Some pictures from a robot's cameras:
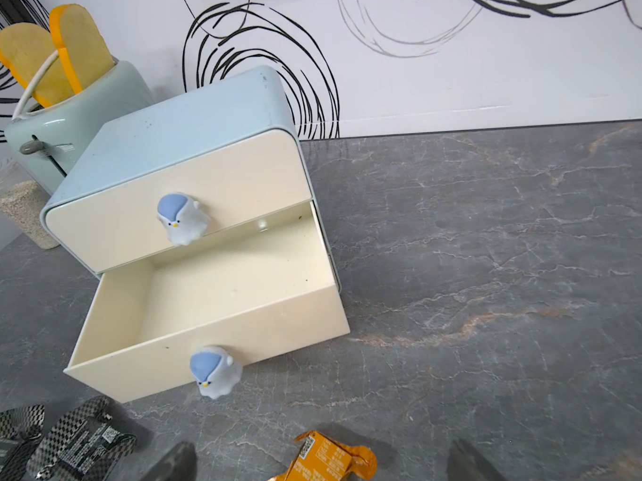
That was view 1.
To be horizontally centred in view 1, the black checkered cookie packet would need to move right.
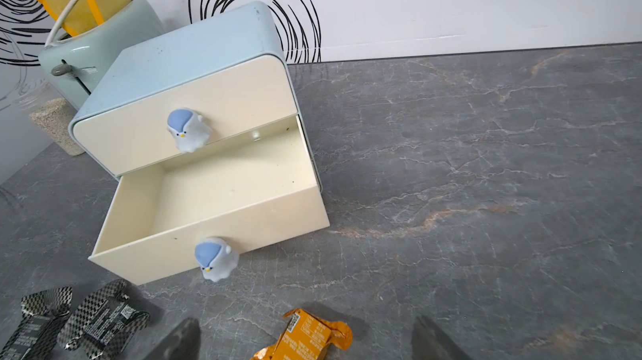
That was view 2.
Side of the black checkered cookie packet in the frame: left.
